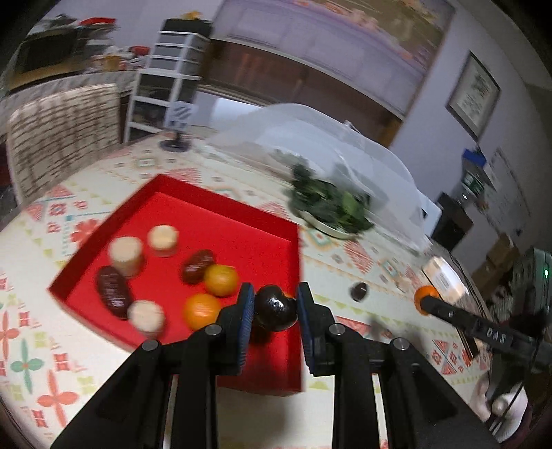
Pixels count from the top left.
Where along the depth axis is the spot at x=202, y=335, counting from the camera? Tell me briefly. The spot at x=202, y=335 lies at roughly 7.2 centimetres from the camera.
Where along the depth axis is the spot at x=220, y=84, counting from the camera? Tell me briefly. The spot at x=220, y=84 lies at roughly 130.7 centimetres from the camera.
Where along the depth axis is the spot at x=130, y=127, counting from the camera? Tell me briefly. The spot at x=130, y=127 lies at roughly 113.1 centimetres from the camera.
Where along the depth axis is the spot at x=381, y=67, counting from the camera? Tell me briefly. The spot at x=381, y=67 lies at roughly 97.0 centimetres from the camera.
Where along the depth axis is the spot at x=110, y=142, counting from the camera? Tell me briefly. The spot at x=110, y=142 lies at roughly 48.1 centimetres from the camera.
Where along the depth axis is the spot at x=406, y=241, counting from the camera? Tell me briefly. The spot at x=406, y=241 lies at roughly 51.7 centimetres from the camera.
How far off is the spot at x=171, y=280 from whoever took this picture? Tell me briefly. The camera sees the spot at x=171, y=280 at a depth of 20.0 centimetres.
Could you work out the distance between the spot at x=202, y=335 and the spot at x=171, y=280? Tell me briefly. The straight-line distance between the spot at x=202, y=335 and the spot at x=171, y=280 is 15.2 centimetres.
